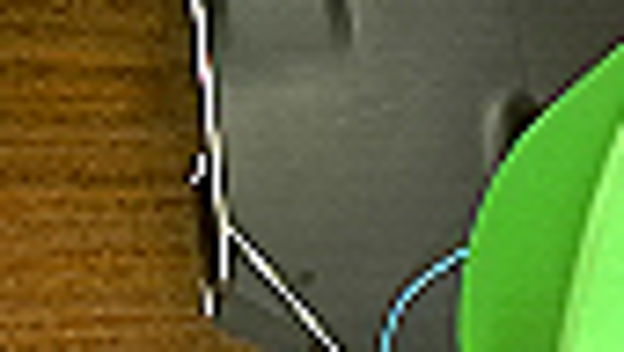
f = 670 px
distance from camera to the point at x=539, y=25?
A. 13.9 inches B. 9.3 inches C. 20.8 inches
C.

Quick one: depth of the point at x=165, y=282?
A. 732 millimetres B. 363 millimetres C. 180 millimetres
A.

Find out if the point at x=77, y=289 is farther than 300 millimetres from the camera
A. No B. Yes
B.

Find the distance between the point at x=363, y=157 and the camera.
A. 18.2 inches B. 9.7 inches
A.

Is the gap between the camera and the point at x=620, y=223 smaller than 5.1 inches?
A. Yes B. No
B.

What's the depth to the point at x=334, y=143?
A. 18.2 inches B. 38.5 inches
A.

